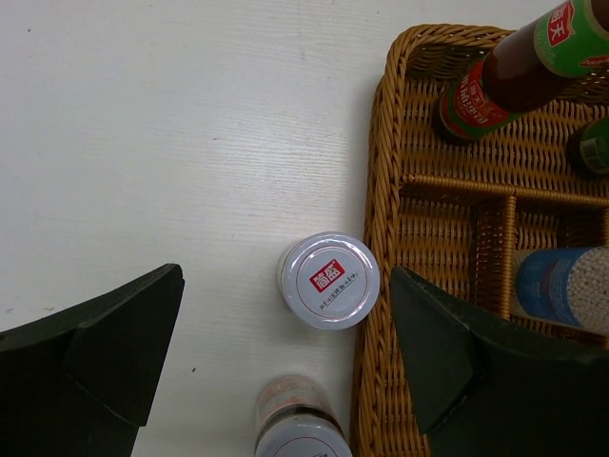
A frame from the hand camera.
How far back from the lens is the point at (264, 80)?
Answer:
The point at (264, 80) has a depth from the camera of 332 mm.
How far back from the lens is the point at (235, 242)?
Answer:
The point at (235, 242) has a depth from the camera of 319 mm.
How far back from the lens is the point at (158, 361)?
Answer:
The point at (158, 361) has a depth from the camera of 127 mm.
